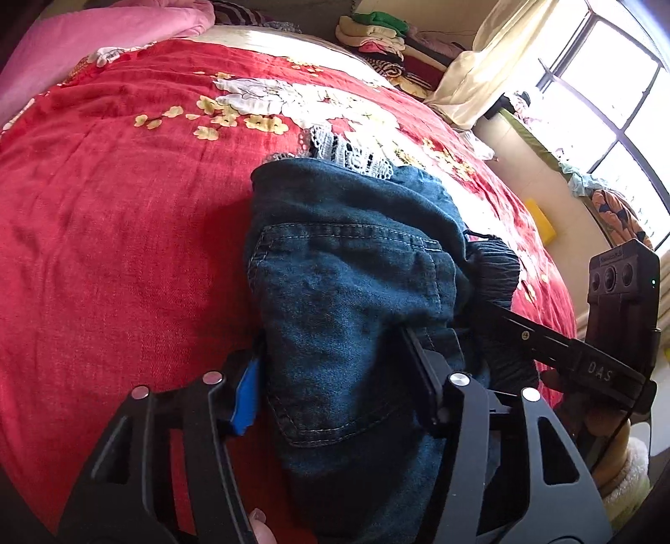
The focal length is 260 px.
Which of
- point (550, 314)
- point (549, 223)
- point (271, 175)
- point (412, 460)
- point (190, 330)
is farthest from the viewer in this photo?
point (549, 223)

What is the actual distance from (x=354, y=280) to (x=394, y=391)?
0.161ft

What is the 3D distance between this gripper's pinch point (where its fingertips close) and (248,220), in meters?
0.08

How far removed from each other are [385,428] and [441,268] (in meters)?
0.08

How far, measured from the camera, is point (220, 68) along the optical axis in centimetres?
28.4

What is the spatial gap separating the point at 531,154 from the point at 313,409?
6.149 feet

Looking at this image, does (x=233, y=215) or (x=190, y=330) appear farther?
(x=233, y=215)

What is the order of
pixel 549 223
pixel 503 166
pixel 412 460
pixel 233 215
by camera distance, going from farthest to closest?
pixel 503 166 > pixel 549 223 > pixel 233 215 > pixel 412 460

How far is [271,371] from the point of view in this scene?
0.09 meters

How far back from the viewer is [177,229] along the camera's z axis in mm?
121

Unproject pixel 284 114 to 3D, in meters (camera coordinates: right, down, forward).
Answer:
(-0.052, -0.162, 0.236)

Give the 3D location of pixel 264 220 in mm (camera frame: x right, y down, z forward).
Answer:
(-32, -21, 115)

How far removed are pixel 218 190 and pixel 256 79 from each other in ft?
0.82

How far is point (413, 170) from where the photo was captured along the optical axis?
185 mm

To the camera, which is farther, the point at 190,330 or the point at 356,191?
the point at 356,191

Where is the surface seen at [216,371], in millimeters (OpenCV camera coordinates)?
(-40, 36, 76)

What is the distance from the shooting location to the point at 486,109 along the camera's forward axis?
4.228 ft

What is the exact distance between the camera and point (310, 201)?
11.7 centimetres

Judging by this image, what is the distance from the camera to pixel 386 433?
8.3 centimetres

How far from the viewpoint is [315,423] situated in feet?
0.26

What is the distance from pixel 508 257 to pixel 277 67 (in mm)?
484

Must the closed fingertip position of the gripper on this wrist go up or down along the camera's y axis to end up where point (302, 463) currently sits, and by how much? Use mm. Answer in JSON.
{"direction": "down", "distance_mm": 36}

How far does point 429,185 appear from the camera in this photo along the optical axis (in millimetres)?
193

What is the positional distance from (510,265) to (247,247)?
0.14 m

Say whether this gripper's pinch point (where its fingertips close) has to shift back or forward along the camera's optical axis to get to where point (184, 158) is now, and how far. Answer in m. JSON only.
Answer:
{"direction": "forward", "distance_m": 0.021}

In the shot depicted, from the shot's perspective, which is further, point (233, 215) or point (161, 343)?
point (233, 215)

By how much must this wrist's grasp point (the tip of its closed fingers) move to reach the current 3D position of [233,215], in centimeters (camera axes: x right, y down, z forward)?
(-5.9, -6.5, 1.1)
